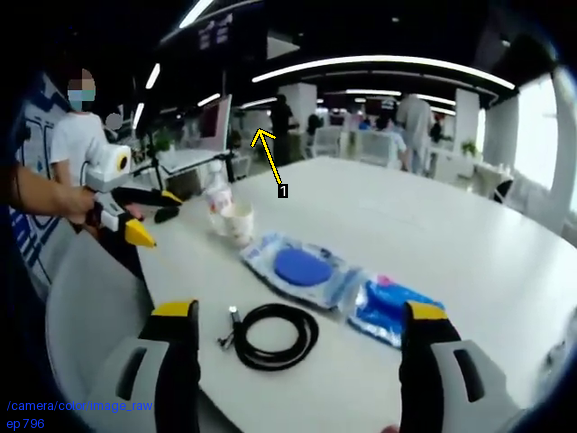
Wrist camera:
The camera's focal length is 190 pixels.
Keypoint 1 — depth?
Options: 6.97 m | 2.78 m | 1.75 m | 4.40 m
4.40 m
